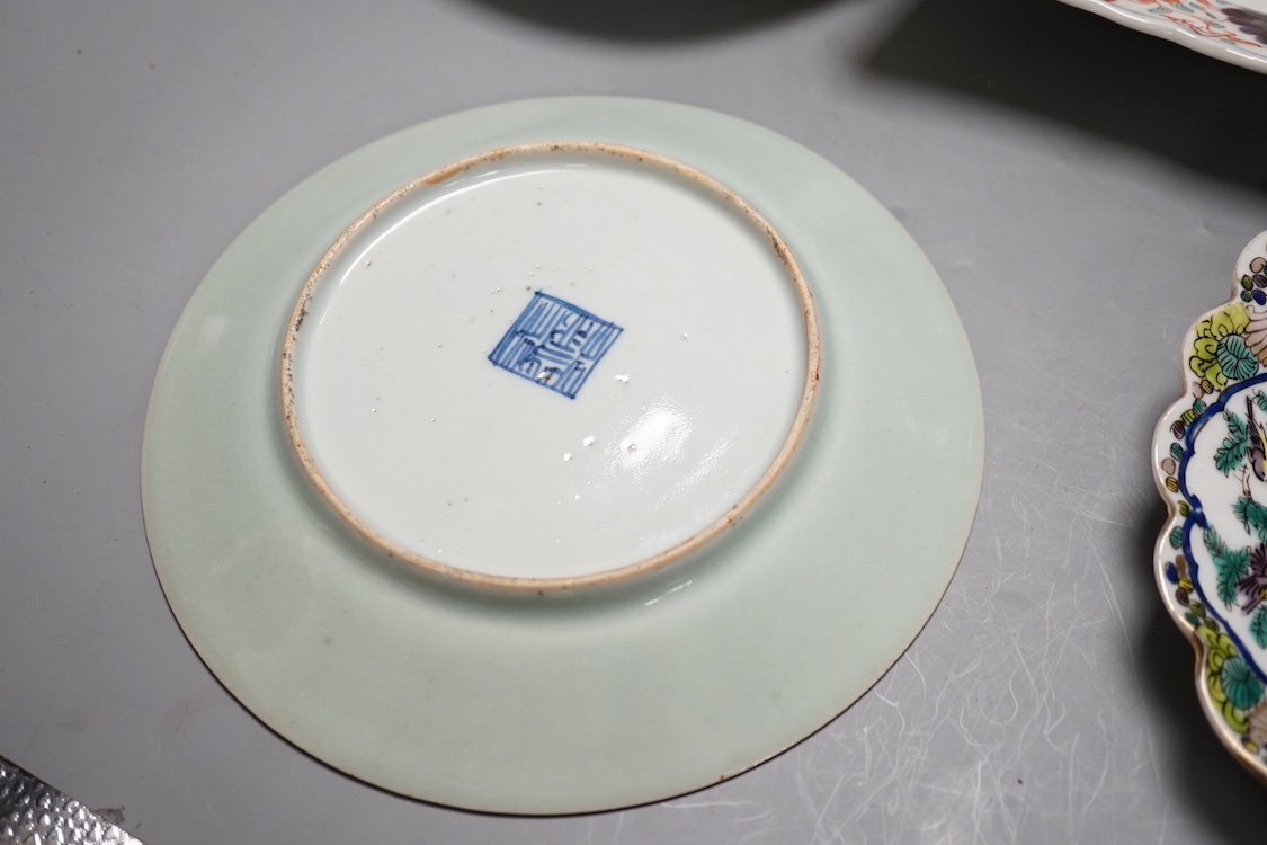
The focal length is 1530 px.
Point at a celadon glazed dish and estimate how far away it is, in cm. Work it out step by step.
Position in the image: (560, 452)
Edges: (149, 522), (979, 389)
Span in pixels = √((979 − 149)² + (522 − 389)²) = 841 px
True span ≈ 24.8 cm
Depth = focal length × true span ÷ span in pixels = 1530 × 24.8 ÷ 841 = 45.1 cm
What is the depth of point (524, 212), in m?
0.505
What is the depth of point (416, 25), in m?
0.609
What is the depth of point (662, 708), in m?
0.414
